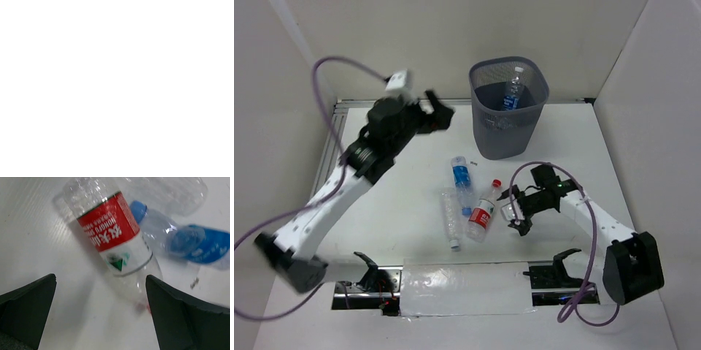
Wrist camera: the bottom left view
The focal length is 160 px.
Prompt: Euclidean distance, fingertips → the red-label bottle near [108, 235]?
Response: 5.2 cm

